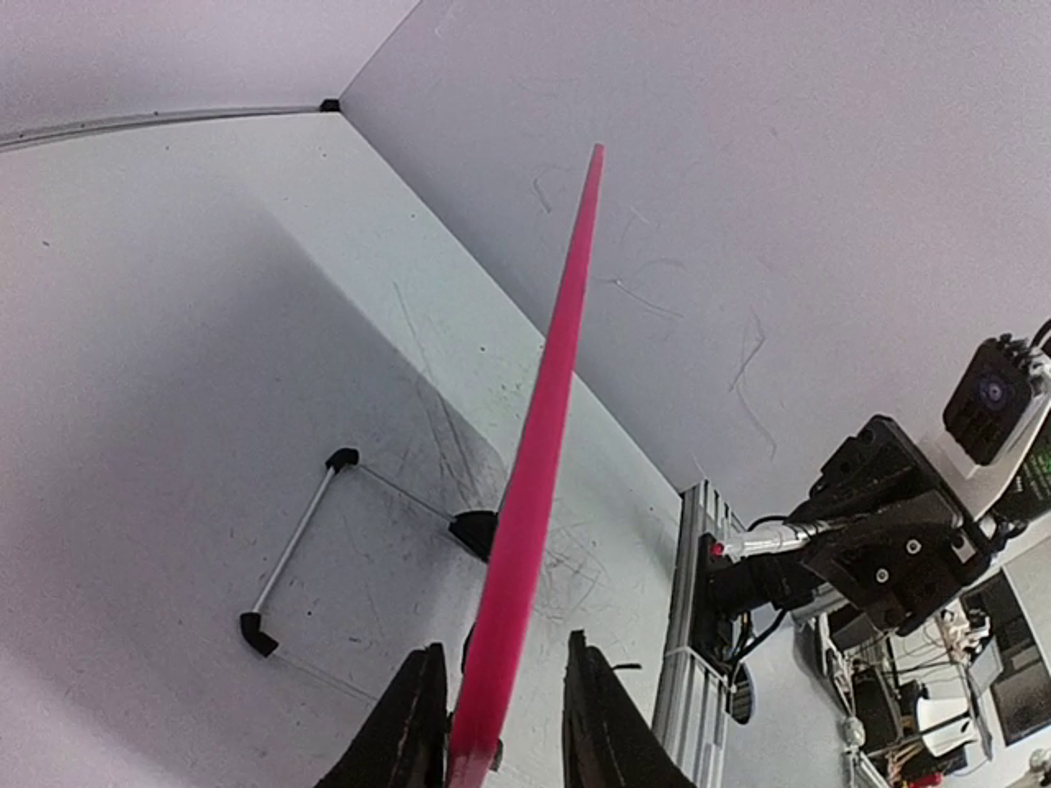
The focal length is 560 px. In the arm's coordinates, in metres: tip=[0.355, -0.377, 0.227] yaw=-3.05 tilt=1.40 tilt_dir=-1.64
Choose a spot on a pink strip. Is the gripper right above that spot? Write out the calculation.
Pink strip: at (513, 575)
Where the gripper would land: (198, 756)
Error right in the image ≈ -0.023 m, after correcting for the viewing angle (in raw pixels, the point is right of the landing spot)
Error up in the image ≈ 0.000 m
Image right, in the arm's axes = (cos(yaw), sin(yaw)) = (cos(-3.05), sin(-3.05)) = (-0.996, -0.091)
Image up, in the arm's axes = (-sin(yaw), cos(yaw)) = (0.091, -0.996)
Move = error right × image right + error up × image up = -0.023 × (-0.996, -0.091) + 0.000 × (0.091, -0.996) = (0.023, 0.002) m
Target = tip + move = (0.355, -0.377) + (0.023, 0.002) = (0.378, -0.375) m
Distance to move = √(0.023² + 0.002²) = 0.023 m
Lined up (within 0.02 m)? 0.023 ≥ 0.02, so no
